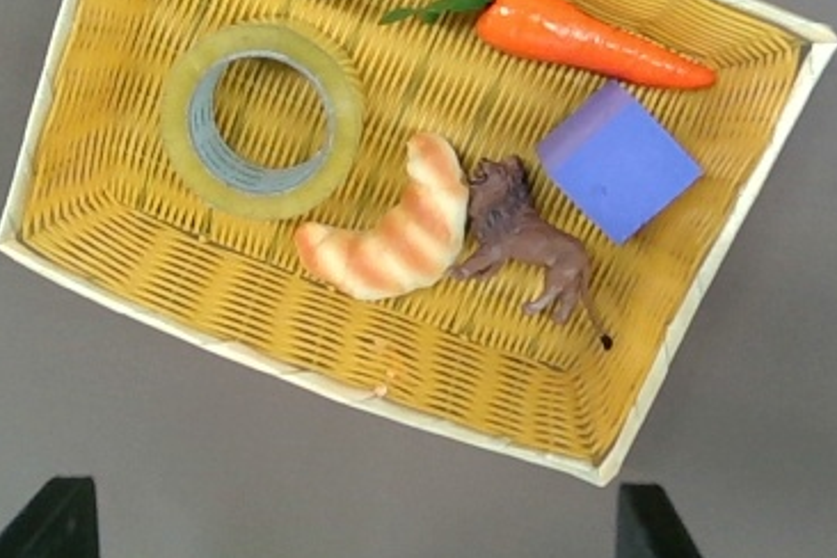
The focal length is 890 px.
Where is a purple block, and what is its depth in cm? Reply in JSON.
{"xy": [618, 165], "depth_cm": 47.5}
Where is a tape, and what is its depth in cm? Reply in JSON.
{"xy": [243, 188], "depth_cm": 50.4}
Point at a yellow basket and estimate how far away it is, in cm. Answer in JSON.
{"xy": [447, 360], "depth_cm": 54.8}
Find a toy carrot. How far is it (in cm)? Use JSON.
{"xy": [527, 19], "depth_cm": 48.3}
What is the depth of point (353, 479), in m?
0.607
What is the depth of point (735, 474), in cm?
59.1
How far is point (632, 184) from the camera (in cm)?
47.6
